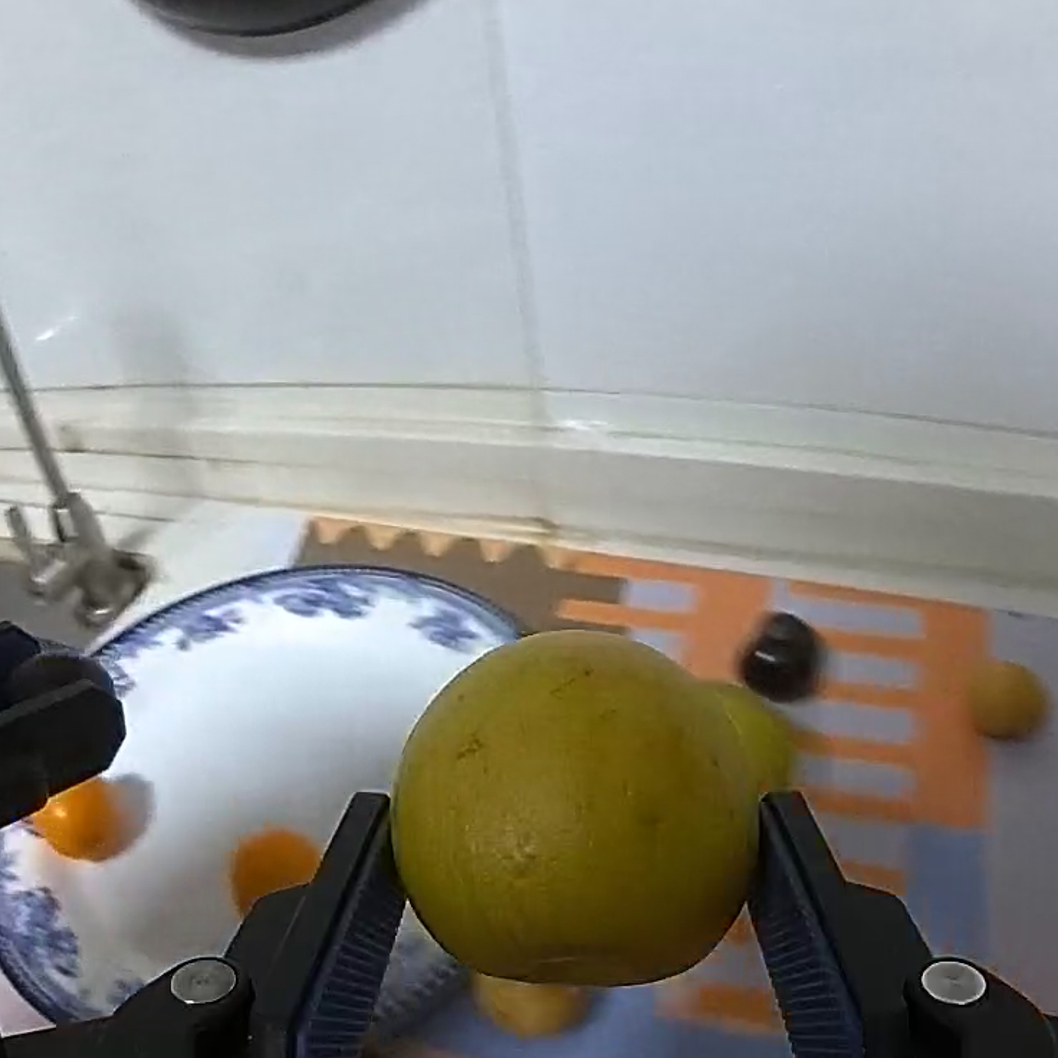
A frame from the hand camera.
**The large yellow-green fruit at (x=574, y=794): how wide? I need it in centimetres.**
4.5

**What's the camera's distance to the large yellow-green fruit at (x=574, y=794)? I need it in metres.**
0.099

